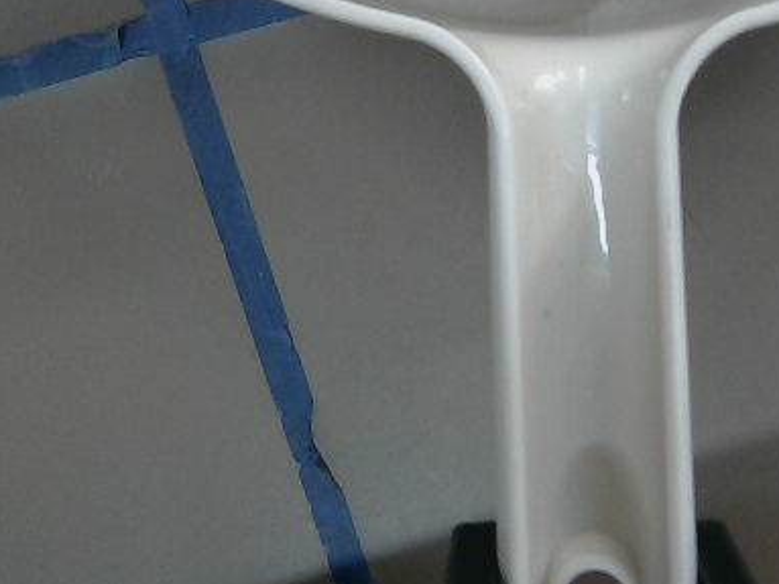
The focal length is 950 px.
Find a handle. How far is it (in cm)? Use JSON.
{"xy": [592, 424], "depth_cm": 15.4}
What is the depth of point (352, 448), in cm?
24.9
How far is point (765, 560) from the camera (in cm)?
25.2
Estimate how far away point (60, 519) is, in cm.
25.5
